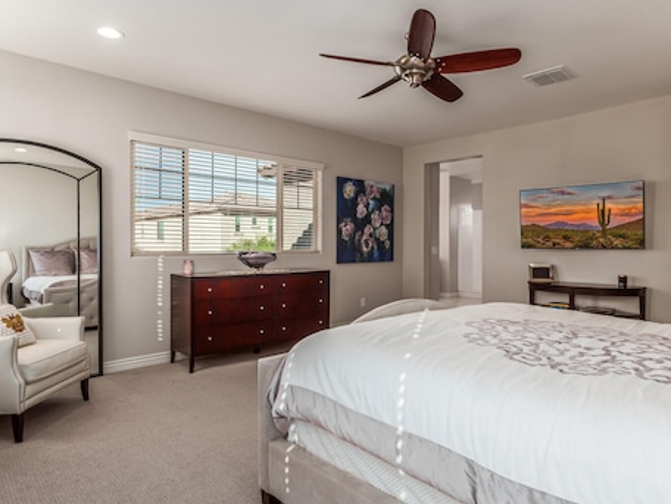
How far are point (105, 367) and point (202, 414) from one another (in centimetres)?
151

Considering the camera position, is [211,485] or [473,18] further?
[473,18]

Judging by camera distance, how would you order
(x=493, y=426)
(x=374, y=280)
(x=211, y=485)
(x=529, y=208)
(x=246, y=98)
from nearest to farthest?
(x=493, y=426)
(x=211, y=485)
(x=246, y=98)
(x=529, y=208)
(x=374, y=280)

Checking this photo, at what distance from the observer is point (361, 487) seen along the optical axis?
5.18 feet

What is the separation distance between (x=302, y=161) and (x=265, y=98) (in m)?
1.13

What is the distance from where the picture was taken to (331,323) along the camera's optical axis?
6.10 meters

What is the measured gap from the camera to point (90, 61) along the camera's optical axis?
377 centimetres

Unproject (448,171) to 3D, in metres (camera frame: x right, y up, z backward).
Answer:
(2.21, 1.58, -8.99)

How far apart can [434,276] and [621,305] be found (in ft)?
8.98

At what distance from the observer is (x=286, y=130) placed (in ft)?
18.0

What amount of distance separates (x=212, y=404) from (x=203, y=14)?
107 inches

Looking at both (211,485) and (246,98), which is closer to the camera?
(211,485)

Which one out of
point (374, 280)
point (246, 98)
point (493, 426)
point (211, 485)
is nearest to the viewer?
point (493, 426)

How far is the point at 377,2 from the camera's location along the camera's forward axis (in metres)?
2.82

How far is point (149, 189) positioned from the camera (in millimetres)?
4443

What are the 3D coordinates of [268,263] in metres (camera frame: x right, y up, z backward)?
(-0.75, -0.12, -5.12)

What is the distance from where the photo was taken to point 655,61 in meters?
3.73

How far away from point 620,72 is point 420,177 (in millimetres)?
3108

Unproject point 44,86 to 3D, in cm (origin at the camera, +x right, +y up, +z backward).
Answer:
(-243, 138, -378)

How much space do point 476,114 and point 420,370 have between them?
4.40 meters

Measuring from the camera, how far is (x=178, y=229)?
464 cm

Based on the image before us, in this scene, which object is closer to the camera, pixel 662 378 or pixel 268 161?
pixel 662 378

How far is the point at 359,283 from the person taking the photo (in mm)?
6452
